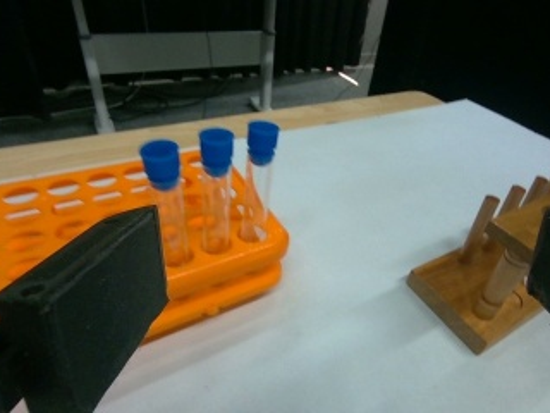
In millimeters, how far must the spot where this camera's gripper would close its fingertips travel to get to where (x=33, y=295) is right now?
78

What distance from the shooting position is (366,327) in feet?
0.77

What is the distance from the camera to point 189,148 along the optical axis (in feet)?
1.41

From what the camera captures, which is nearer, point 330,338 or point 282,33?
point 330,338

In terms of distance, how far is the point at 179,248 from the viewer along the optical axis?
0.670 feet

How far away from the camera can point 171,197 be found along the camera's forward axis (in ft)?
0.59

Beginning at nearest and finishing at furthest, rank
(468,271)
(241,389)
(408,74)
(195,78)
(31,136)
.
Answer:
(241,389), (468,271), (408,74), (31,136), (195,78)

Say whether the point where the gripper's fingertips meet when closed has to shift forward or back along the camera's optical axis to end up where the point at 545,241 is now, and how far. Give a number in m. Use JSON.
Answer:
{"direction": "back", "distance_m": 0.036}

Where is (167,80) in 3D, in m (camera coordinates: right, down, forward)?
(-0.584, -0.695, 2.105)

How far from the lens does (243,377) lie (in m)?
0.21

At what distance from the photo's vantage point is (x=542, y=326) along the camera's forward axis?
0.797 ft

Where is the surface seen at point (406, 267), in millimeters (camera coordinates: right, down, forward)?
(102, 47, 280)

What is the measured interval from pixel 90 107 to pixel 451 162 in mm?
1818

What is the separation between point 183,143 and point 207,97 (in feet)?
5.49

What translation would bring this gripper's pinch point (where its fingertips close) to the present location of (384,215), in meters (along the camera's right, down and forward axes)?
(0.077, 0.002, 0.218)

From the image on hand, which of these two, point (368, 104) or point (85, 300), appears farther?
point (368, 104)

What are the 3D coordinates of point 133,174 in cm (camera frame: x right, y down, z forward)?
(-10.0, -2.3, 27.6)

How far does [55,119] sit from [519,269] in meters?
1.91

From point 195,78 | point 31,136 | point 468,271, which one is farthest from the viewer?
point 195,78

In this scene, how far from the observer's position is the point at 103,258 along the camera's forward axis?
6.8cm

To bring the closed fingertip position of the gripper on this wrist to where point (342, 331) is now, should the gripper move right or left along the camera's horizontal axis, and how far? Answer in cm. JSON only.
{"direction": "right", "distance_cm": 2.2}

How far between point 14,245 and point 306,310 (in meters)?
0.17

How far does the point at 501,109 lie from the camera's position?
1.07 metres

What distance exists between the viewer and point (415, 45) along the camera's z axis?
1351 mm

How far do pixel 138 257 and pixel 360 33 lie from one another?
106.60 inches

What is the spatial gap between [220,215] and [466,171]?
322mm
